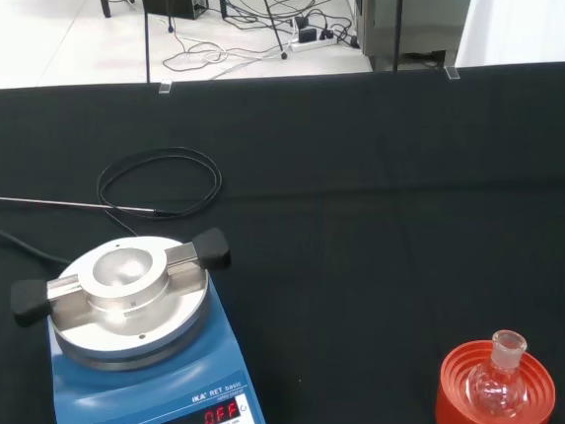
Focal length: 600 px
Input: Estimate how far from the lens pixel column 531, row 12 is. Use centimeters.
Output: Close to 162.5 cm.
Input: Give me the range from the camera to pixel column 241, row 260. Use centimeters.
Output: It's 71.0 cm away.
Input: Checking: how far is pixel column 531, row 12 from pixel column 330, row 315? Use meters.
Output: About 1.332 m, straight-line.
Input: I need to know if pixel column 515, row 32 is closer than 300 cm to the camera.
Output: Yep.
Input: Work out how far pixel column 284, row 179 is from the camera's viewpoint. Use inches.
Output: It's about 32.7 in away.
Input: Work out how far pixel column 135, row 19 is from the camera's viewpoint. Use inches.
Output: Somewhere near 118.0 in.
